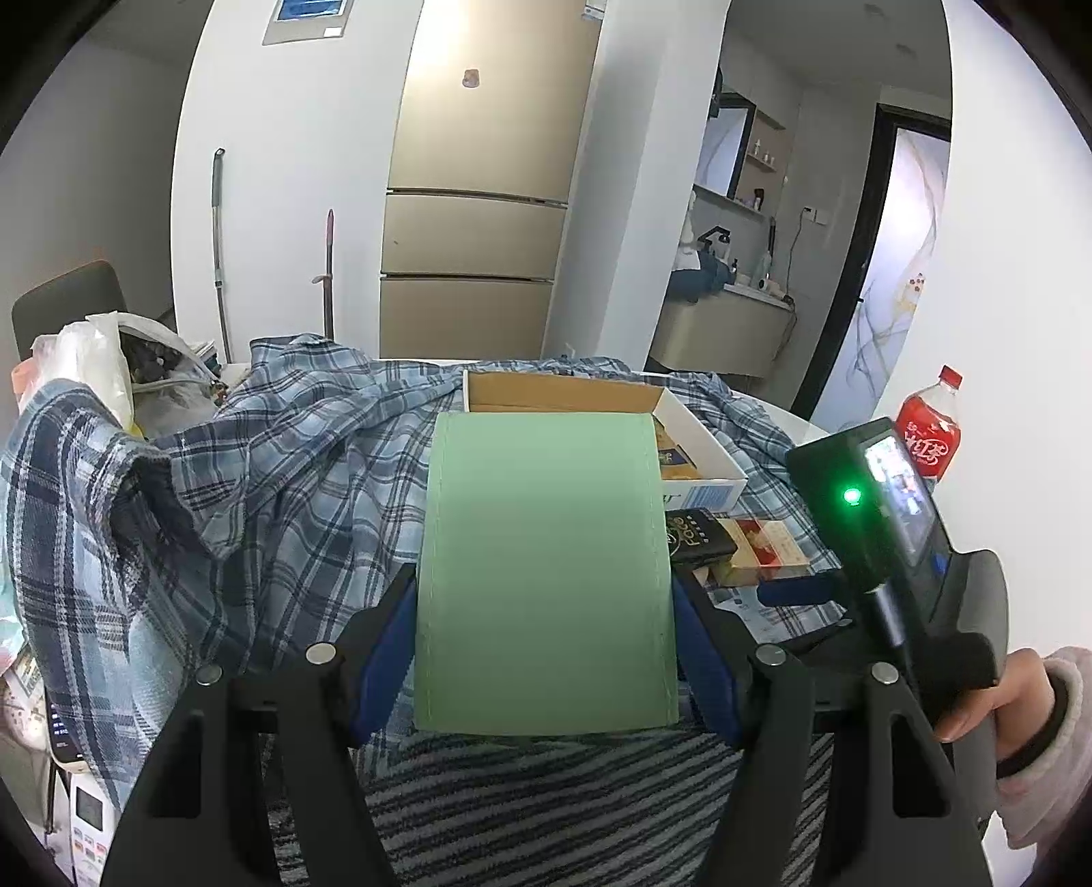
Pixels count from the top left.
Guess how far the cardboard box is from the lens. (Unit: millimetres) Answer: Roughly 428 mm from the viewpoint.
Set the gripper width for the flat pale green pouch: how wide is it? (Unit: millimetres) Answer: About 70 mm, judging by the image.
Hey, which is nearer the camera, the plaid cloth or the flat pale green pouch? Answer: The flat pale green pouch, it seems.
